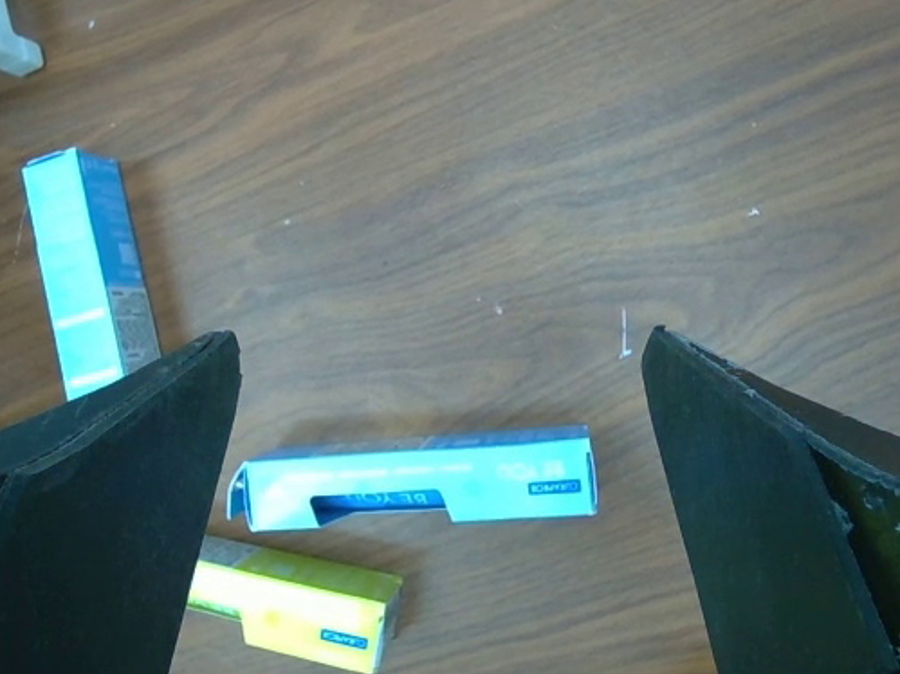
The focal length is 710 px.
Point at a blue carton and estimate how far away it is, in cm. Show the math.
Position in the image: (532, 471)
Opposite edges: (230, 492), (593, 469)
Span in the image = √((593 - 230)² + (492 - 469)²) = 364 px
Real span ≈ 17.0 cm
Depth = focal length · real span / span in the image = 710 · 17.0 / 364 = 33.2 cm
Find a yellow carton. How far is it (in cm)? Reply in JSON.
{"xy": [312, 610], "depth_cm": 31.9}
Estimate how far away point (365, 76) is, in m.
0.37
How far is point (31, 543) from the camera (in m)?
0.08
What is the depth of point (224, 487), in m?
0.37
